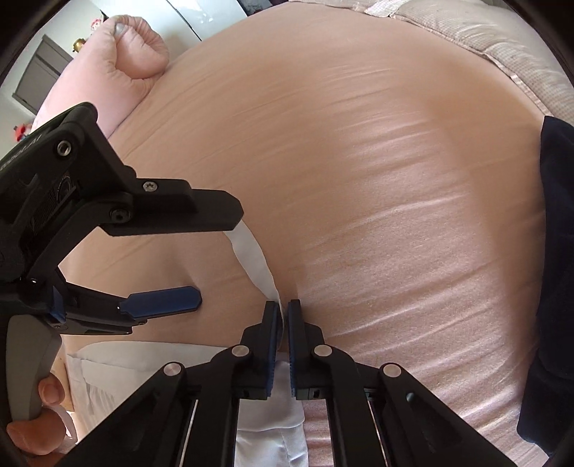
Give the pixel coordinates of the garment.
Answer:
(143, 359)

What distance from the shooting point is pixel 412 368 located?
0.105 m

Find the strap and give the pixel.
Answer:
(250, 251)

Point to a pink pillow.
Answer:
(107, 72)
